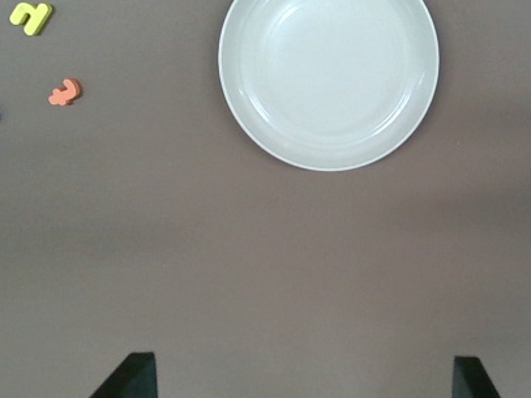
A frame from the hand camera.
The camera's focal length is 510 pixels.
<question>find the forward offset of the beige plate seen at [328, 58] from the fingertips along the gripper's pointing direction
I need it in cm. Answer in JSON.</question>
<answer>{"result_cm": 32.3}</answer>
